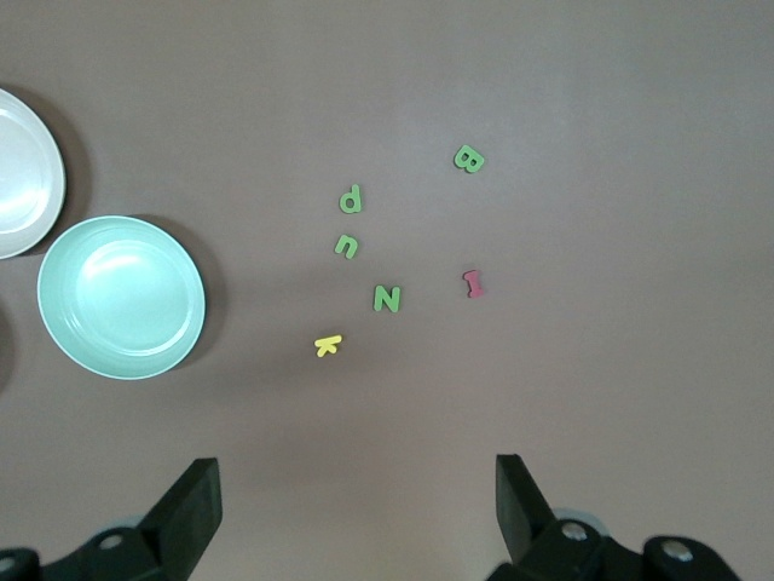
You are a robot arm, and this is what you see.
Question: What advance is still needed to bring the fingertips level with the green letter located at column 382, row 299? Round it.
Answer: around 42cm

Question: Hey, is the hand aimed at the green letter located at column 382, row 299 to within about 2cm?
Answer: yes

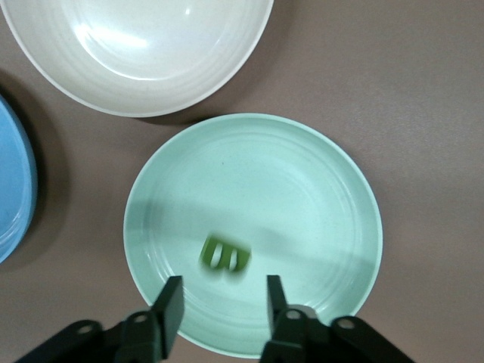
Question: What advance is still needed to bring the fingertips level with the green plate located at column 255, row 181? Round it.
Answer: around 8cm

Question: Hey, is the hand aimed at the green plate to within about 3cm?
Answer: no

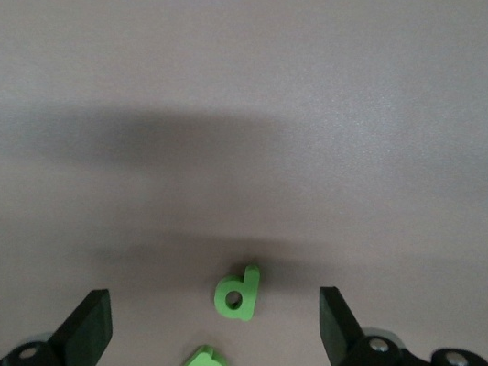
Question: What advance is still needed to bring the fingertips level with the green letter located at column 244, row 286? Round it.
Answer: around 5cm

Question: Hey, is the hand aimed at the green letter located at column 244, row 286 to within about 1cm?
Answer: no

